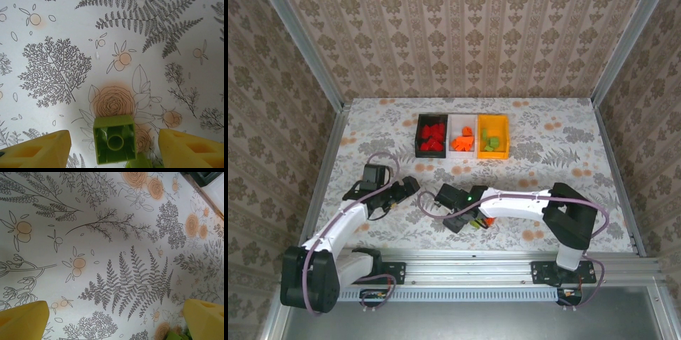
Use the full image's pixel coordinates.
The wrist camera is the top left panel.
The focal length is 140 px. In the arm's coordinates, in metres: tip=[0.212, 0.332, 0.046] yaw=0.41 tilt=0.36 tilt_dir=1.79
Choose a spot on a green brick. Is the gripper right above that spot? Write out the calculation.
Green brick: at (115, 143)
Going straight down, the gripper lands at: (113, 127)
Offset right in the image ≈ 0.002 m
Offset up in the image ≈ -0.014 m
Image right, in the arm's axes = (cos(yaw), sin(yaw)) = (cos(0.41), sin(0.41)) = (0.917, 0.399)
Image up, in the arm's axes = (-sin(yaw), cos(yaw)) = (-0.399, 0.917)
Move = offset right × image right + offset up × image up = 0.002 × (0.917, 0.399) + (-0.014) × (-0.399, 0.917) = (0.007, -0.012) m
New position = tip + move = (0.212, 0.332) + (0.007, -0.012) = (0.219, 0.320) m
Distance to move = √(0.007² + (-0.012)²) = 0.014 m
Lined up (within 0.02 m)? 0.014 < 0.02, so yes
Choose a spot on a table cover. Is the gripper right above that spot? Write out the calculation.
Table cover: at (63, 31)
Going straight down, the gripper lands at: (113, 127)
Offset right in the image ≈ -0.040 m
Offset up in the image ≈ 0.079 m
Image right, in the arm's axes = (cos(yaw), sin(yaw)) = (cos(0.41), sin(0.41)) = (0.917, 0.399)
Image up, in the arm's axes = (-sin(yaw), cos(yaw)) = (-0.399, 0.917)
Move = offset right × image right + offset up × image up = -0.040 × (0.917, 0.399) + 0.079 × (-0.399, 0.917) = (-0.068, 0.056) m
New position = tip + move = (0.212, 0.332) + (-0.068, 0.056) = (0.144, 0.388) m
Distance to move = √((-0.068)² + 0.056²) = 0.088 m
Lined up (within 0.02 m)? 0.088 ≥ 0.02, so no
